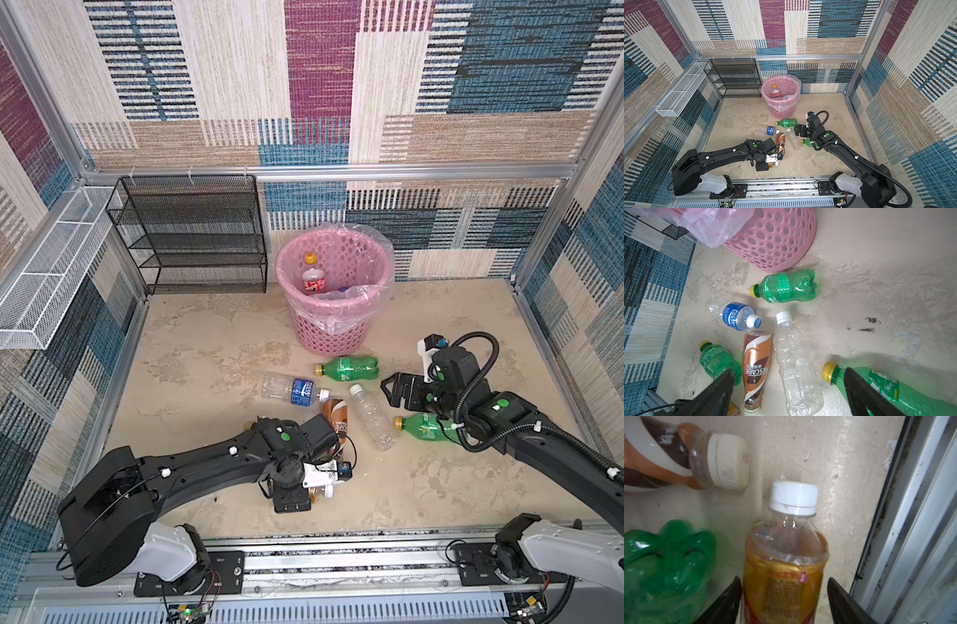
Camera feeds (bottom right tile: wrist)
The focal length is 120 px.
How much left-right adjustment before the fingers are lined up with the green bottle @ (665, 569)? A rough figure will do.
0.07 metres to the left
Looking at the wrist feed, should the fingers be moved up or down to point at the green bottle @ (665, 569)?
Up
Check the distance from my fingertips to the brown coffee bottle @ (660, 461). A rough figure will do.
0.11 metres
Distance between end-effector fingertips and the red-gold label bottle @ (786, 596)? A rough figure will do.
0.03 metres
